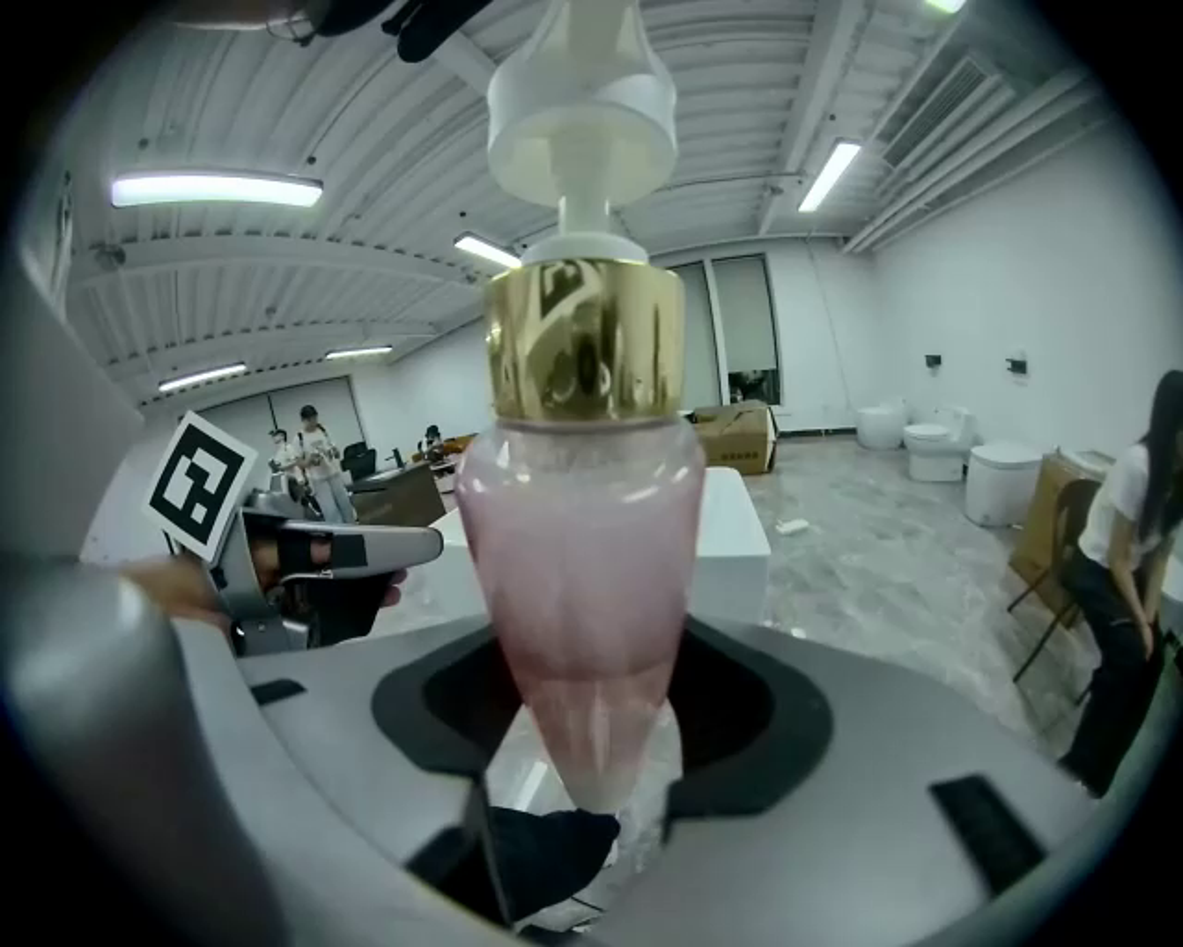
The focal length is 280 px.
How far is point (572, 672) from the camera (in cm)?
6.8
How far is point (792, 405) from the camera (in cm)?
347.1
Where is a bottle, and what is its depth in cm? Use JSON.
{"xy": [581, 491], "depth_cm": 6.1}
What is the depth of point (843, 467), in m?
2.303
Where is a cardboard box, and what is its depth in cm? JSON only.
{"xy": [736, 435], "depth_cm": 247.2}
